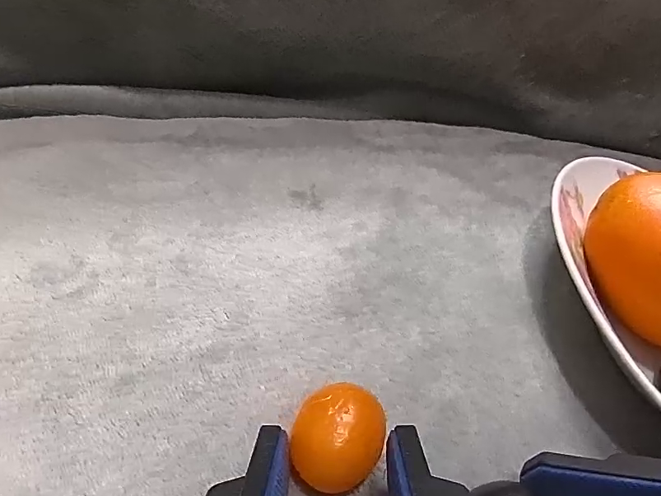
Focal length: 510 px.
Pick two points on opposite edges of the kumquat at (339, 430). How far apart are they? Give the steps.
Real size: about 2.9 cm
Opposite edges: (314, 492), (358, 386)
Size in the image = sqrt((358 - 314)^2 + (492 - 386)^2) = 115 px
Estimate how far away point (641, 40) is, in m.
0.243
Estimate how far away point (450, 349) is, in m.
0.166
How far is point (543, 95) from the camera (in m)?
0.266
